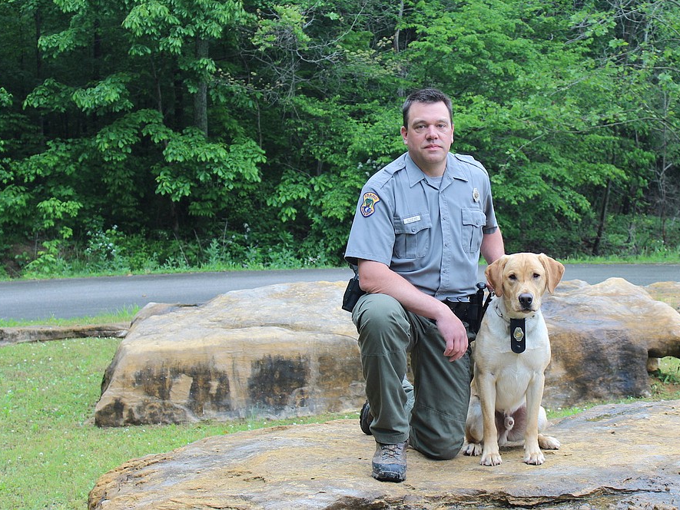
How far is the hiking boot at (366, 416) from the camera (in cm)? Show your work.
Edge pixels: (365, 400), (365, 435)
Actual size ≈ 19.0 cm
Size in pixels = 435 - 400 = 35 px
Focal length ≈ 760 px
Depth = focal length * actual size / size in pixels = 760 * 19.0 / 35 = 412.6 cm
